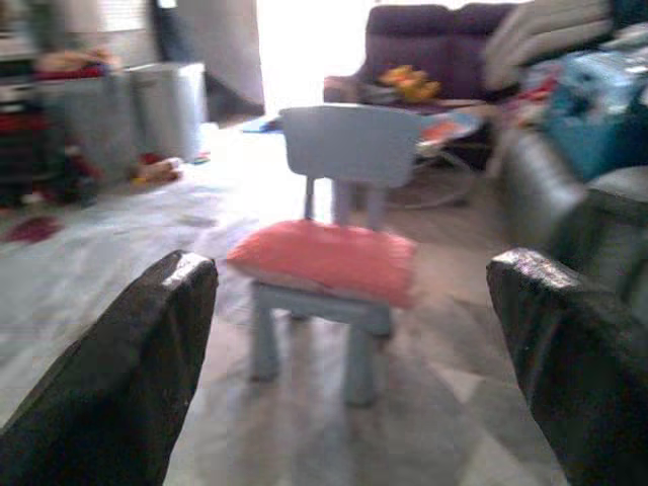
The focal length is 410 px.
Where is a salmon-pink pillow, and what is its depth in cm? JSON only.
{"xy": [307, 255], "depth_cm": 93.1}
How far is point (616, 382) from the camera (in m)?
0.062
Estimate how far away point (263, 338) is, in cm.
102.7
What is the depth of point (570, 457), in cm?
7.3
